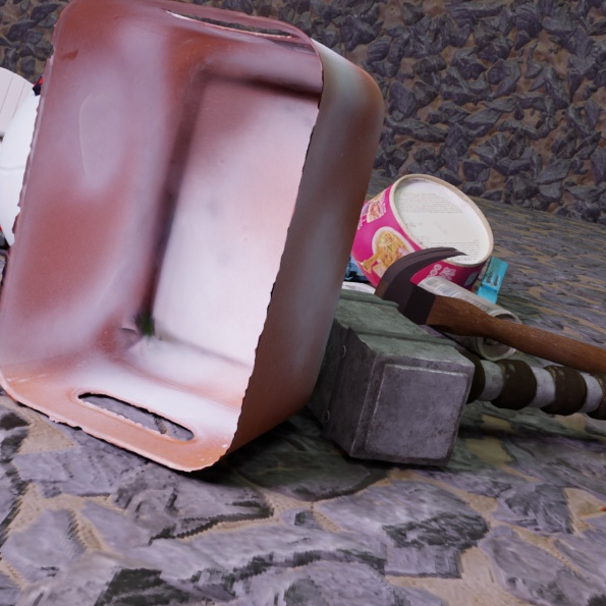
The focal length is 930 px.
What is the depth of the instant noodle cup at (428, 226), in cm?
111.0
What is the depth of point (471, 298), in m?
0.961
